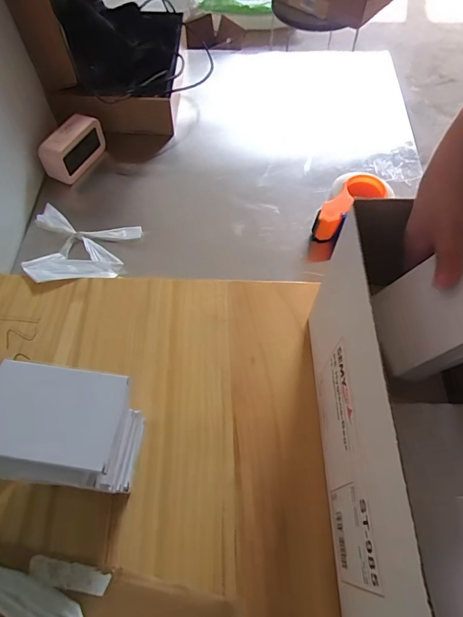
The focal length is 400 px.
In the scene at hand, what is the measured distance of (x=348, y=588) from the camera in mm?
395

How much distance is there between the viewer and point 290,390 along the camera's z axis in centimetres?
56.3

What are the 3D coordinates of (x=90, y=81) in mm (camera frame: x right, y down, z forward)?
(-289, -466, 815)

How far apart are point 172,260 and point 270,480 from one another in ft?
1.378

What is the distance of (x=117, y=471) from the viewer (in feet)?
1.400

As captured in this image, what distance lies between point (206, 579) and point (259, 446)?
0.525 ft

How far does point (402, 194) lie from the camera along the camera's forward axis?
821 mm

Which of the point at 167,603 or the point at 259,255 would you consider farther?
the point at 259,255

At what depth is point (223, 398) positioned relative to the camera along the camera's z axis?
554mm

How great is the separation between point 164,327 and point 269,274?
0.248 meters

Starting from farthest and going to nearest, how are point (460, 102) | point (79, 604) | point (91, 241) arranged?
point (460, 102), point (91, 241), point (79, 604)

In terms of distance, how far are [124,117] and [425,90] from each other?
1.590 meters

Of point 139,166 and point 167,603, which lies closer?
point 167,603

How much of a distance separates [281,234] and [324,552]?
52.7 centimetres

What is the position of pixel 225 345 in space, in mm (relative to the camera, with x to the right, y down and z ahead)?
(-8, 54, 580)

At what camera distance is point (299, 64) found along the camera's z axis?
1.176 metres

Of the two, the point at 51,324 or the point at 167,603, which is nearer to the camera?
the point at 167,603

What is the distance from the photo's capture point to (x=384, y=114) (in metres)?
1.123

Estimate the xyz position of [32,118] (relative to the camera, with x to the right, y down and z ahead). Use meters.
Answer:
(-0.403, -0.386, 0.805)

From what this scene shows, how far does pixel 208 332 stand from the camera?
1.928 ft

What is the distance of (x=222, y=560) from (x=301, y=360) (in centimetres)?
27.1

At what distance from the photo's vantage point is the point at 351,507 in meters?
0.387

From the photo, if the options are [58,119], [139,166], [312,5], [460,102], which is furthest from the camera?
[460,102]
